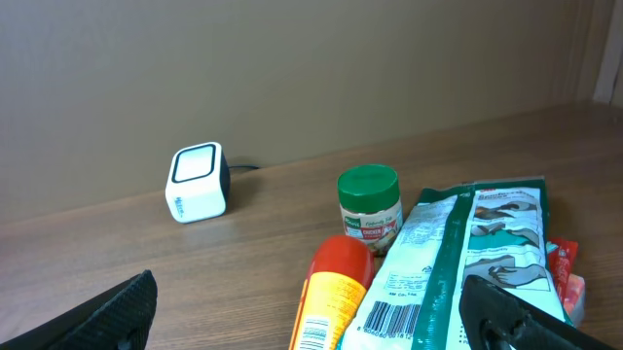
Left or right: which way must the jaws travel to line up with the barcode at (390, 321)?
=> Should be right.
Give the distance from the end effector fingertips to the green packet. Give it in cm.
=> Roughly 23.6cm.
What vertical offset, in the gripper frame, lies between the barcode at (390, 321) and the gripper's approach axis? Give it in cm.
=> Roughly 11.6cm down.
How far should I advance the hand so its fingertips are level with the barcode at (390, 321)? Give it in cm.
=> About 8.7cm, forward only.
Determine the left-right offset of the red sachet at (561, 257) from the fingertips. Give it in cm.
=> About 20.6cm to the right.
Is the red sachet at (561, 257) beyond where the jaws end up after a 7.8cm advance along their pointing direction? Answer yes or no.
=> Yes.
